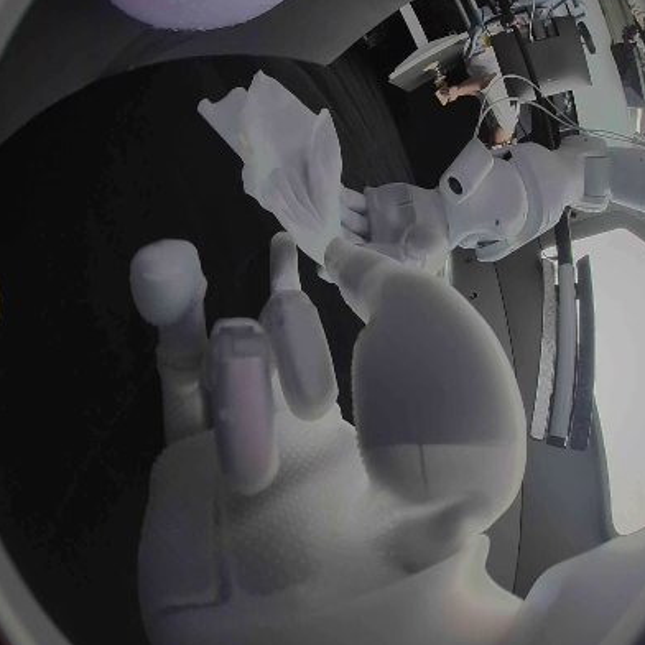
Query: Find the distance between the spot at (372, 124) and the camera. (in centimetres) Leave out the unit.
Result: 159.8
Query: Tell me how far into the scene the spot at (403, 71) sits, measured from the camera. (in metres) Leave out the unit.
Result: 1.058
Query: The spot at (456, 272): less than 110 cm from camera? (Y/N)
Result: N
